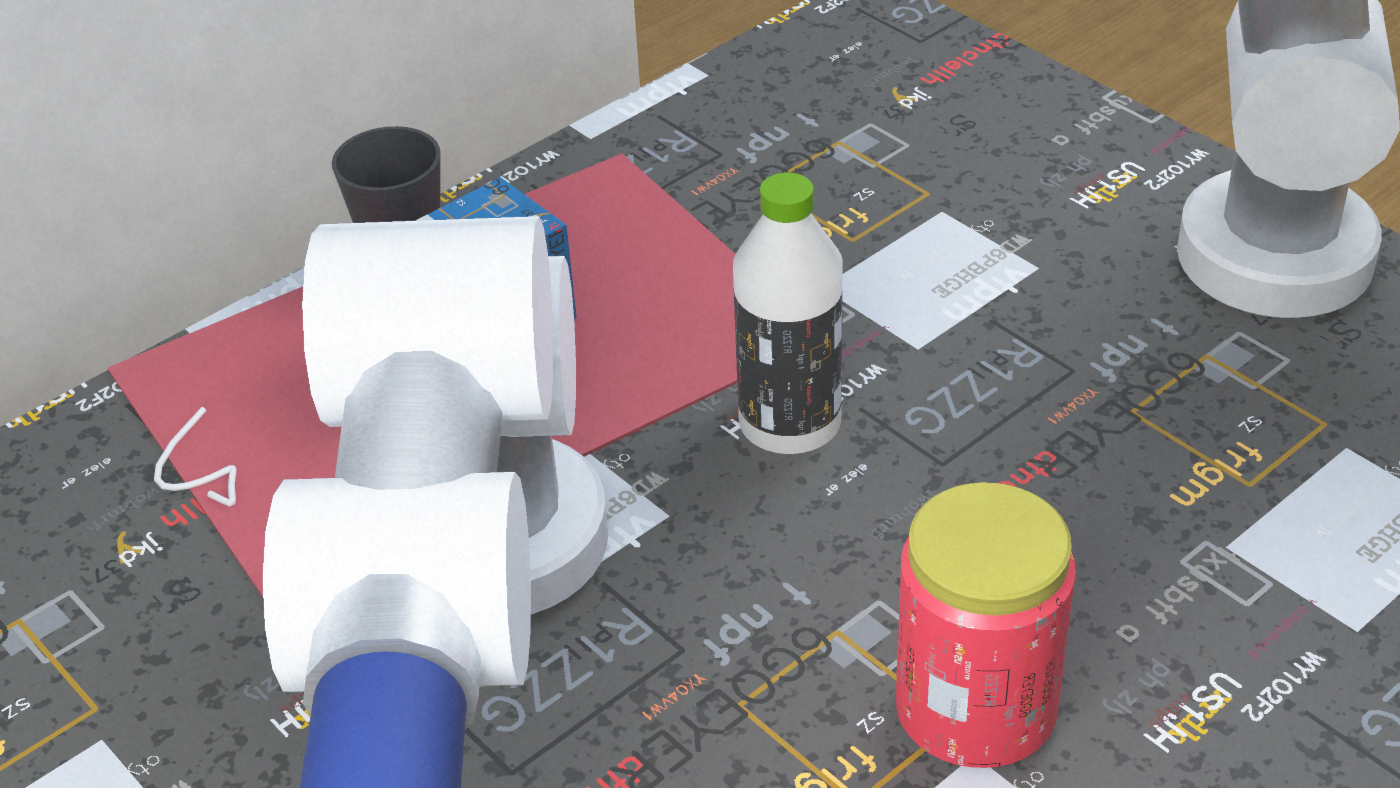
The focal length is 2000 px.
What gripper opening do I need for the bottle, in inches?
around 2.4 in

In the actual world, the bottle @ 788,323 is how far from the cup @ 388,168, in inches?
around 14.2 in

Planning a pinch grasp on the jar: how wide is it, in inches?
around 3.3 in

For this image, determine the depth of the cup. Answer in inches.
around 53.8 in

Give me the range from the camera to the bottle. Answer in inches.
around 45.3 in

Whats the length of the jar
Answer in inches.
around 5.9 in

